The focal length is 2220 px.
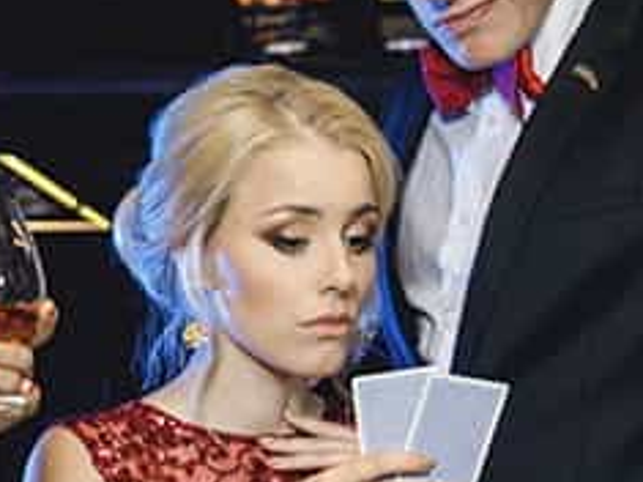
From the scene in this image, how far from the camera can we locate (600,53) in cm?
259

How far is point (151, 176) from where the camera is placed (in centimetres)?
255

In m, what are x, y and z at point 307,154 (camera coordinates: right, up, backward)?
(-0.02, 0.09, -2.45)

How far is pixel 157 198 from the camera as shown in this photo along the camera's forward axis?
8.31 feet

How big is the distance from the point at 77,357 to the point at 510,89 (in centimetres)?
1187

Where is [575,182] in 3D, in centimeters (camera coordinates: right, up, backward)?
(28, 7, -255)

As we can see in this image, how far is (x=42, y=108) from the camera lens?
12674 millimetres

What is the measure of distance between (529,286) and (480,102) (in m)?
0.31

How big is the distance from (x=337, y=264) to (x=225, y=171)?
0.16 meters

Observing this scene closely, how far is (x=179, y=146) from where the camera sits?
2501 millimetres

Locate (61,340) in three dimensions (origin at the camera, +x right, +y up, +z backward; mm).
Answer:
(-1688, -652, -14439)

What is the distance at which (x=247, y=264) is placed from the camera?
2451 millimetres

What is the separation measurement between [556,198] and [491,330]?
0.16m

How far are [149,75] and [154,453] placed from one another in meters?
9.37

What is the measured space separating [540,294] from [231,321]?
0.34 m

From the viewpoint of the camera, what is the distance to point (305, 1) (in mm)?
12057

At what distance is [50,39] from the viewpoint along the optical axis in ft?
39.2

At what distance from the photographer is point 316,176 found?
244 cm
